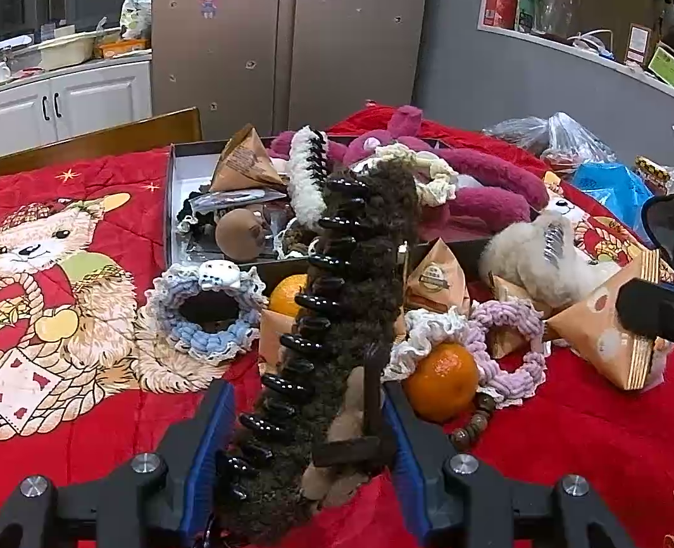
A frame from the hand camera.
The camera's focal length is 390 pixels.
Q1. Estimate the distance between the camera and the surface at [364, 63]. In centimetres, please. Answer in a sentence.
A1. The distance between the lens and the surface at [364, 63] is 119 centimeters.

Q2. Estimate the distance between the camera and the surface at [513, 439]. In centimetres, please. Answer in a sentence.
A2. The distance between the lens and the surface at [513, 439] is 18 centimeters.

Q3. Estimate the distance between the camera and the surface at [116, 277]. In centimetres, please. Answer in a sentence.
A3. The distance between the lens and the surface at [116, 277] is 24 centimeters.

